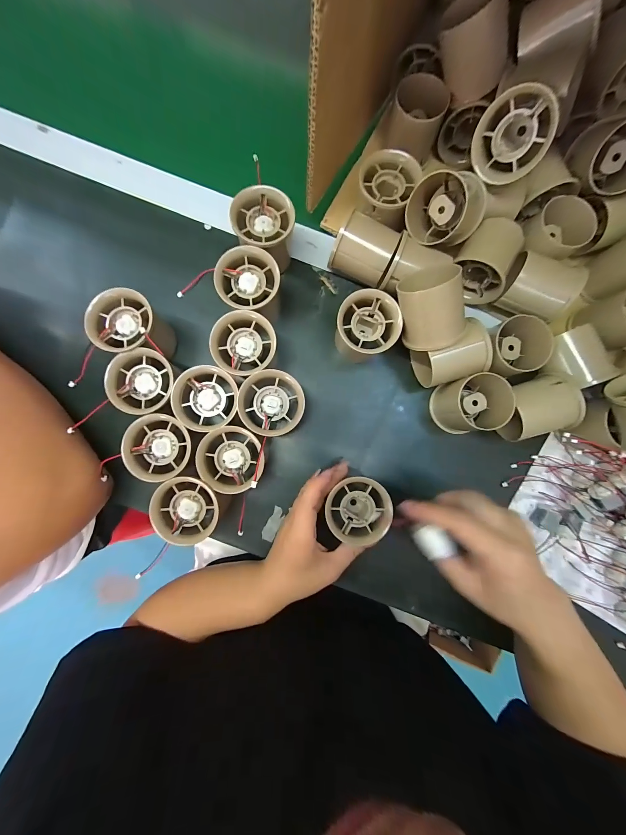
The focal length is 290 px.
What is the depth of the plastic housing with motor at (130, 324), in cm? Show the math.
Endpoints: (84, 331), (173, 331)
Actual size ≈ 8.2 cm
Size in the image = 173 − 84 = 89 px
Depth = focal length × actual size ÷ size in the image = 290 × 8.2 ÷ 89 = 26.7 cm
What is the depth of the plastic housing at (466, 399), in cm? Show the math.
Endpoints: (428, 403), (515, 403)
Actual size ≈ 8.3 cm
Size in the image = 515 − 428 = 87 px
Depth = focal length × actual size ÷ size in the image = 290 × 8.3 ÷ 87 = 27.7 cm
